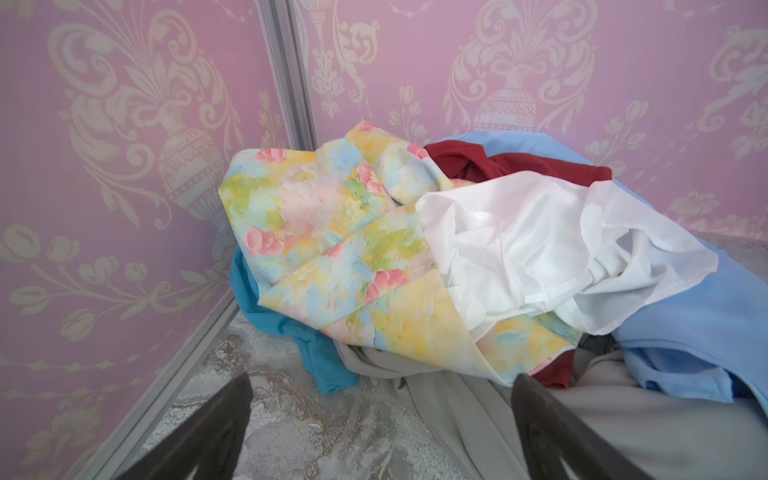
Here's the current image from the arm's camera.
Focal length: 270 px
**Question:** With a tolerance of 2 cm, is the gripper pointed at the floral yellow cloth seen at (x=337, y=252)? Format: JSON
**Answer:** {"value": false}

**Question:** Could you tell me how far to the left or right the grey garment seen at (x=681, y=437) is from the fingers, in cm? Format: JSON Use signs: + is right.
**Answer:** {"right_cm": 17.2}

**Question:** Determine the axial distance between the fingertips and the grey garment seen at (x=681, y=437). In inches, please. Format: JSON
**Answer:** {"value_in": 1.0}

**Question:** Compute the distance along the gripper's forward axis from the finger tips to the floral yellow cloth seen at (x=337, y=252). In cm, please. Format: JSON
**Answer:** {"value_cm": 15.9}

